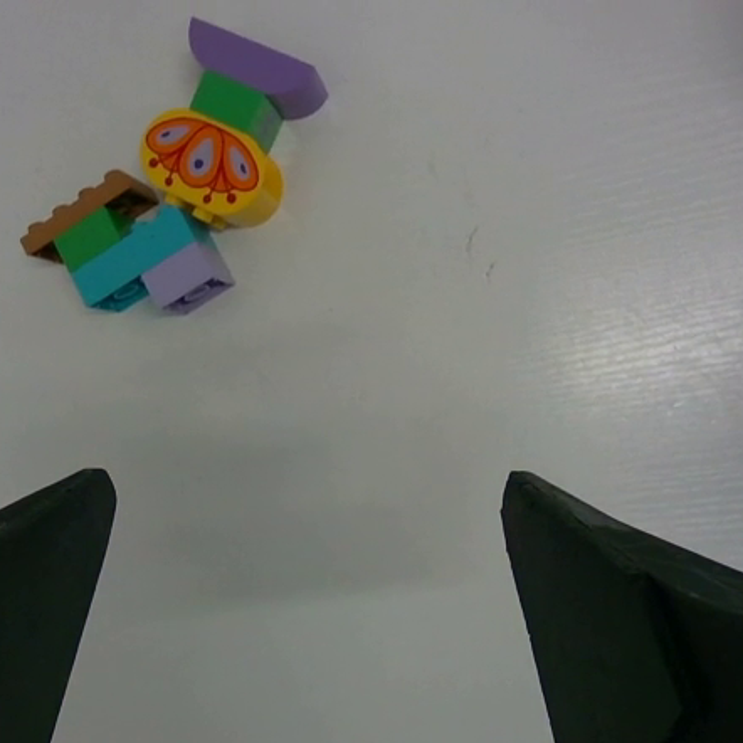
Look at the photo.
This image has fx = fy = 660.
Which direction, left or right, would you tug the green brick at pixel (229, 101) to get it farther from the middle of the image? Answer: left
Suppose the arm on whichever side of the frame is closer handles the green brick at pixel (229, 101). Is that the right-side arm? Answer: no
